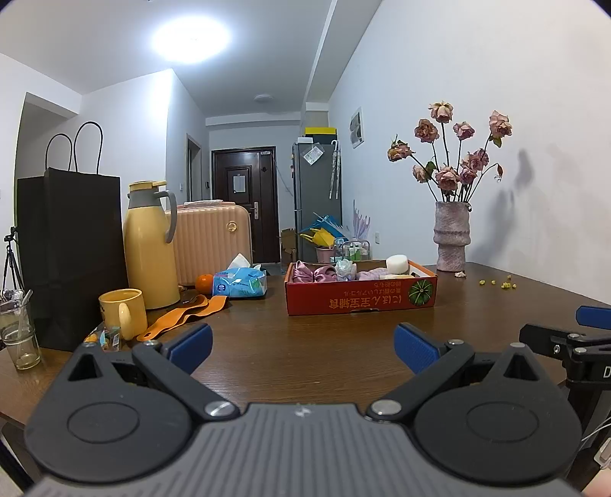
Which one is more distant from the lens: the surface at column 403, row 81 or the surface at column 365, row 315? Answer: the surface at column 403, row 81
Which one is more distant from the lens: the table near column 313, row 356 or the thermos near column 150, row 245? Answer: the thermos
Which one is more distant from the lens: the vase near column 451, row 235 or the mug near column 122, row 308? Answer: the vase
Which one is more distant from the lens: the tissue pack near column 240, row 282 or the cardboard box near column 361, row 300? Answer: the tissue pack
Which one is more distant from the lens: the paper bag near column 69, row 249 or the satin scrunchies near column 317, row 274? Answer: the satin scrunchies
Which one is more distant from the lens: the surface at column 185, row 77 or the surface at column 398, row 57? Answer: the surface at column 185, row 77
